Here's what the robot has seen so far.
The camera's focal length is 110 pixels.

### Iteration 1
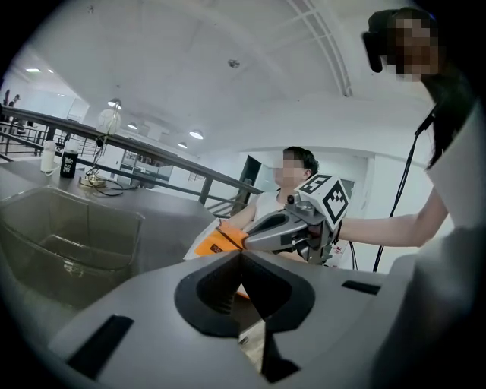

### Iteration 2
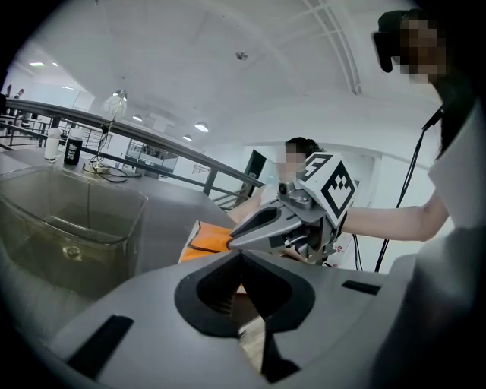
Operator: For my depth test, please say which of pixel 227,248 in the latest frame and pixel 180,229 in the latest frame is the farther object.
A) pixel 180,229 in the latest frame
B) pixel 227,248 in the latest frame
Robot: A) pixel 180,229 in the latest frame
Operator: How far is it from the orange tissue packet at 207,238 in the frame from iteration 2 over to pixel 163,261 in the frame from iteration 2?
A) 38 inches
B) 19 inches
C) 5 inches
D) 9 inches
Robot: C) 5 inches
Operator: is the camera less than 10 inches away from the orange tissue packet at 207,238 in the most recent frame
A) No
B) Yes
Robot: B) Yes
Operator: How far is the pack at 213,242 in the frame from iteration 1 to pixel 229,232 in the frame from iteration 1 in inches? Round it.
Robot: 1 inch
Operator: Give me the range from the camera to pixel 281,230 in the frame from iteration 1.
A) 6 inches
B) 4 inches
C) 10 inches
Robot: A) 6 inches
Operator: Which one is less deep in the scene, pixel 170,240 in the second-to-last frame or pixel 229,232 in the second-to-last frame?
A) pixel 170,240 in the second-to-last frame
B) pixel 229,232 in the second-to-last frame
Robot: B) pixel 229,232 in the second-to-last frame
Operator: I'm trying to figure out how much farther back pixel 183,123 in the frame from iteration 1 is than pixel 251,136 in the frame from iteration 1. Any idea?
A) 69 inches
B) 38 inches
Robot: B) 38 inches
